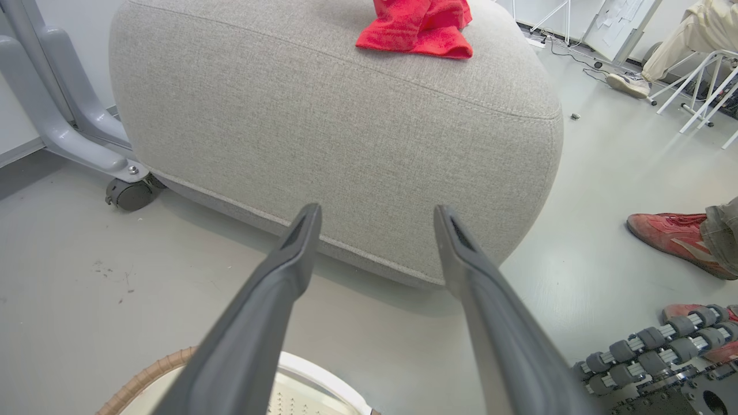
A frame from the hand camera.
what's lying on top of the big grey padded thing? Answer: a red cloth
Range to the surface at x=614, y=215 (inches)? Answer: 30.1
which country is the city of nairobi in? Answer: nairobi is in kenya.
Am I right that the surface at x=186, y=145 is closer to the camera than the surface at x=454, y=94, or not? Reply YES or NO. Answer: NO
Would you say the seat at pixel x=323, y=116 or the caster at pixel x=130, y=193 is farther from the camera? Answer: caster
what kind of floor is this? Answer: it's a smooth, light grey indoor floor.
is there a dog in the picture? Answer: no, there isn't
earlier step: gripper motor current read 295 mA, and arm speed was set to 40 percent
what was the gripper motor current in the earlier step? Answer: 295 mA
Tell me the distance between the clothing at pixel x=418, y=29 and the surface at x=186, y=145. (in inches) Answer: 11.5
